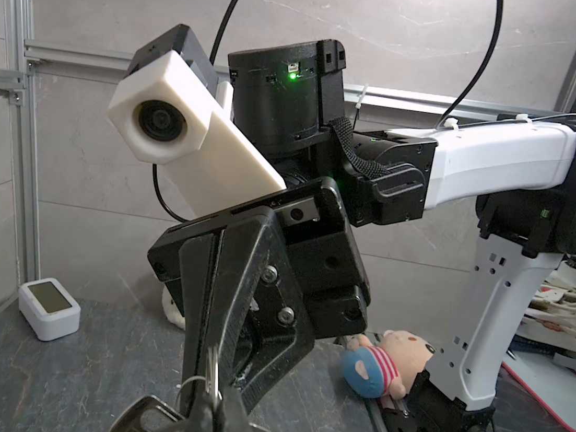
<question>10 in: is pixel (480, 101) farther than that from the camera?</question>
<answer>yes</answer>
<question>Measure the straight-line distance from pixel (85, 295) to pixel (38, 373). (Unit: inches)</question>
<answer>around 10.4 in</answer>
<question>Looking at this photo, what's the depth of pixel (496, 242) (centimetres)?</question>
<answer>around 44.6 cm</answer>
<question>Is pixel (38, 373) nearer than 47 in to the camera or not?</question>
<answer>yes</answer>
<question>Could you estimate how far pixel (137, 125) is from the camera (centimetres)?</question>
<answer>around 13.8 cm</answer>
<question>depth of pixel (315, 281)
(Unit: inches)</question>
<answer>around 7.0 in</answer>
